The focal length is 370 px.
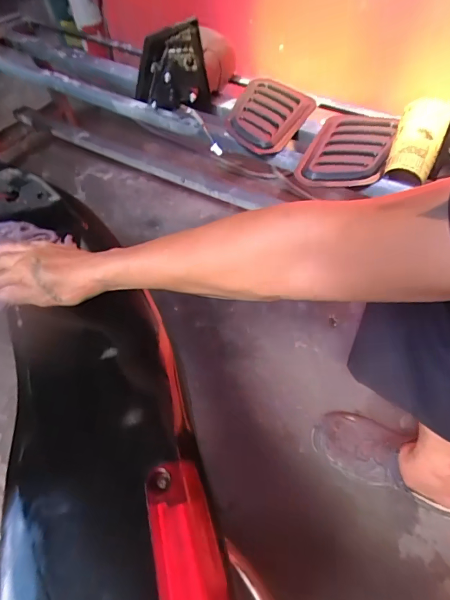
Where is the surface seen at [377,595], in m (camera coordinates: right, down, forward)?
(0.229, 0.443, 0.548)

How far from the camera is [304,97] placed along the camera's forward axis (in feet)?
2.582

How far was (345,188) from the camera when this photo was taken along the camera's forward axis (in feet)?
2.027

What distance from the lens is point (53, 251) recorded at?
1.416ft

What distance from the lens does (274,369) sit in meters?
0.811

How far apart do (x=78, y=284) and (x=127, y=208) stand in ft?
2.625

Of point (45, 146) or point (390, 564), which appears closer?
point (390, 564)

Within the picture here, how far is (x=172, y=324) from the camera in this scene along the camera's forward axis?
31.90 inches

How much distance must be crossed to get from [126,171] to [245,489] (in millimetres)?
999

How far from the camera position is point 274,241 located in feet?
1.029

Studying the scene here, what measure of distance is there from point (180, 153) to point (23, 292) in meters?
0.964

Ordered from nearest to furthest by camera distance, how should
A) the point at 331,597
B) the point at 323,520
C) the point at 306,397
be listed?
1. the point at 331,597
2. the point at 323,520
3. the point at 306,397

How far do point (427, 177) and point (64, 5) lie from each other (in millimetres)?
1701

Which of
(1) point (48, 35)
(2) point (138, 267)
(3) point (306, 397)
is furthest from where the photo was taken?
(1) point (48, 35)

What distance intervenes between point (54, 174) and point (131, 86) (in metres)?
0.466

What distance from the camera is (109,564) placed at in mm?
259

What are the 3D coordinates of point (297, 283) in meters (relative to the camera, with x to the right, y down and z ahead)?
(0.064, -0.014, 0.320)

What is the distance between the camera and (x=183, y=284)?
37.6 centimetres

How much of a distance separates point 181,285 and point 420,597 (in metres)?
0.595

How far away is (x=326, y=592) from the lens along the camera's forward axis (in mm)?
551

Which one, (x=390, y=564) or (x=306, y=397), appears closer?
(x=390, y=564)

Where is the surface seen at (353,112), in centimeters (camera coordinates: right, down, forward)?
(26.6, -38.7, 75.5)

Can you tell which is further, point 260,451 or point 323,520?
point 260,451
